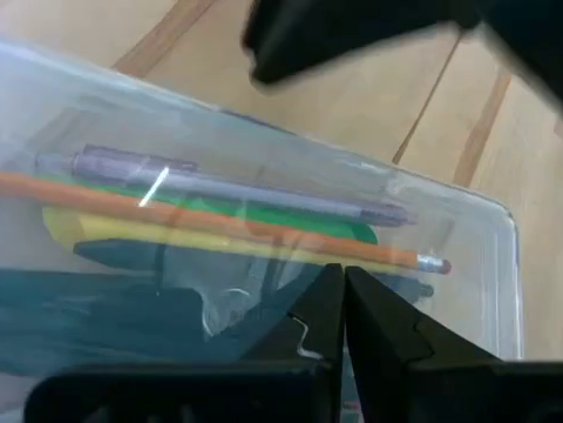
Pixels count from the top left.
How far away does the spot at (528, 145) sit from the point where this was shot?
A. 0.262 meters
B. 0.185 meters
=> B.
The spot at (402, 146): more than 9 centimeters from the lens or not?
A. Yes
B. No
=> A.
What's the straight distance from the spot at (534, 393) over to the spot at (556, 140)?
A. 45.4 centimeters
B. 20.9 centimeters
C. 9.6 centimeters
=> B.
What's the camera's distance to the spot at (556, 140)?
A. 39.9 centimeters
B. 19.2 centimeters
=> B.
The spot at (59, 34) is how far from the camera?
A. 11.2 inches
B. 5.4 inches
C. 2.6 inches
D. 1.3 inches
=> B.
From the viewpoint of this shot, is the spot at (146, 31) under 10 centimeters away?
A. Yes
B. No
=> B.
